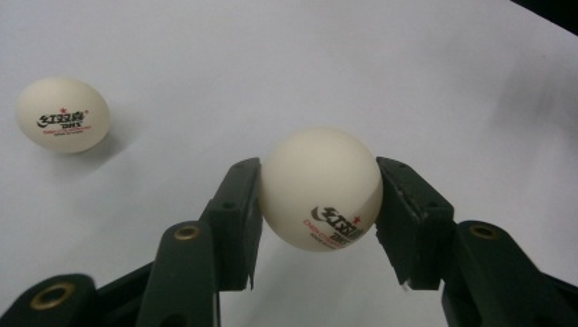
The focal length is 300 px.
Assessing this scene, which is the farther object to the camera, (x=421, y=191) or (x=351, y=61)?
(x=351, y=61)

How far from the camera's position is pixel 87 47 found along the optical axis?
0.688ft

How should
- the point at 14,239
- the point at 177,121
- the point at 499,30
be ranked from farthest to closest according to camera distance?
the point at 499,30 > the point at 177,121 > the point at 14,239

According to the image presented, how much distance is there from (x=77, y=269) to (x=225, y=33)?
19.6 centimetres

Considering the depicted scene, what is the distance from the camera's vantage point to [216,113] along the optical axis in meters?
0.20

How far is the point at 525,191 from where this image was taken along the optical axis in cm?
21.9

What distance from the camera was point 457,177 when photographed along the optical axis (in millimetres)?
212

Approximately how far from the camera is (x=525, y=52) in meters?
0.32

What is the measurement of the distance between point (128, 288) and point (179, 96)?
164 mm

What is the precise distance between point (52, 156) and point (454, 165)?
261 millimetres

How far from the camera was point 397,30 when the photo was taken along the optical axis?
294 mm

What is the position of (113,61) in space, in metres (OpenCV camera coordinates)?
(-0.124, -0.072, 0.208)

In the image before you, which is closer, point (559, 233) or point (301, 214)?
point (301, 214)

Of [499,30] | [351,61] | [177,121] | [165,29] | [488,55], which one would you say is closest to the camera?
[177,121]

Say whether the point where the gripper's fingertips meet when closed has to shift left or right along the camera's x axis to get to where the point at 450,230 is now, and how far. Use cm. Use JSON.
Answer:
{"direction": "right", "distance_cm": 2.9}

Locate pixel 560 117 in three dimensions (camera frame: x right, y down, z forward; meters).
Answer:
(0.251, -0.042, 0.271)

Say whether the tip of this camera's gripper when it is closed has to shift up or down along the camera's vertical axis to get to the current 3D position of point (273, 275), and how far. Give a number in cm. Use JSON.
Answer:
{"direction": "down", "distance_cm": 5.1}

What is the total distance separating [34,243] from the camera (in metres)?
0.14

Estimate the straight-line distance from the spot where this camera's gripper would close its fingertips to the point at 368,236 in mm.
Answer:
81

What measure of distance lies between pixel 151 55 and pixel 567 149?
348 millimetres

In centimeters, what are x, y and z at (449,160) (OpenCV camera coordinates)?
(11.9, -0.3, 21.9)

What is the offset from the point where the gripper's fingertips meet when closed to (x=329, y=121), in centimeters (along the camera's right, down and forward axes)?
(2.0, -3.8, 10.3)

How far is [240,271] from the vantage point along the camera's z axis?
0.07 metres

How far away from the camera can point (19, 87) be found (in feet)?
0.60

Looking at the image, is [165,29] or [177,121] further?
[165,29]

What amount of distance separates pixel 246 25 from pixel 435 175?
7.72 inches

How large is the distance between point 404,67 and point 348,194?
0.24 meters
